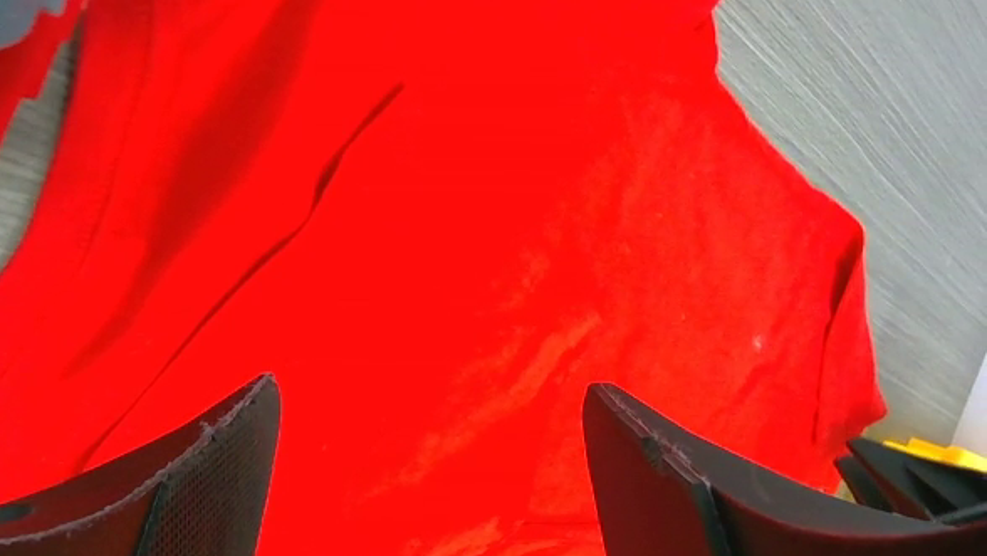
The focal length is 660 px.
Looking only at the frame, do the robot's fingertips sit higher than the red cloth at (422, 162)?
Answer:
No
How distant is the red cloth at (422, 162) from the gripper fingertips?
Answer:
Around 5.5 in
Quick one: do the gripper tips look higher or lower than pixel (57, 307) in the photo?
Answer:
Lower
